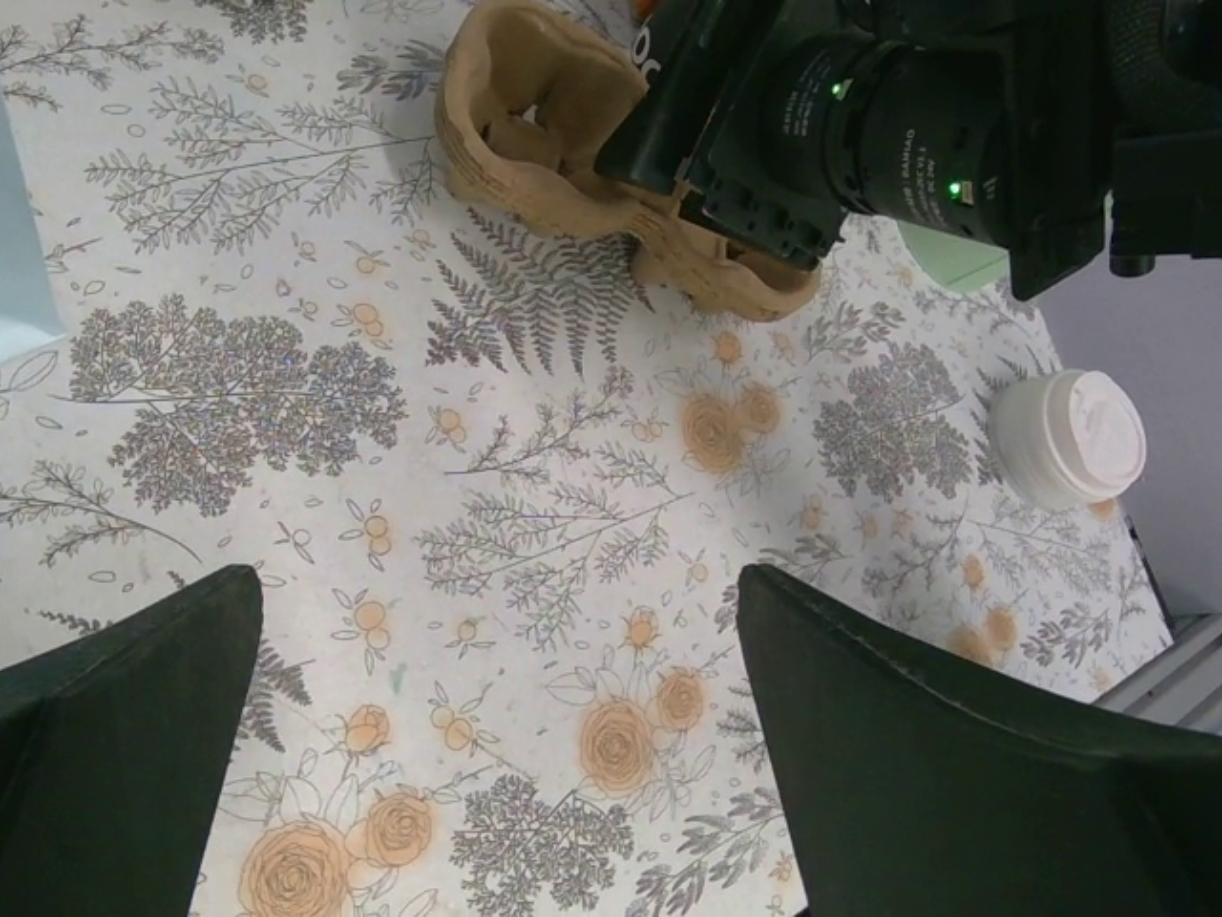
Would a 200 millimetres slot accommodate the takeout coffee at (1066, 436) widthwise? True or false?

True

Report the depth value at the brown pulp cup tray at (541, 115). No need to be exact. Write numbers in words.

Four hundred fourteen millimetres

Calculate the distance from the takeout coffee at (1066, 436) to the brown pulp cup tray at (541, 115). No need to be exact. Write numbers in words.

Three hundred ninety millimetres

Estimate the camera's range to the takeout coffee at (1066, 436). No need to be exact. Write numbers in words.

Five hundred twenty-two millimetres

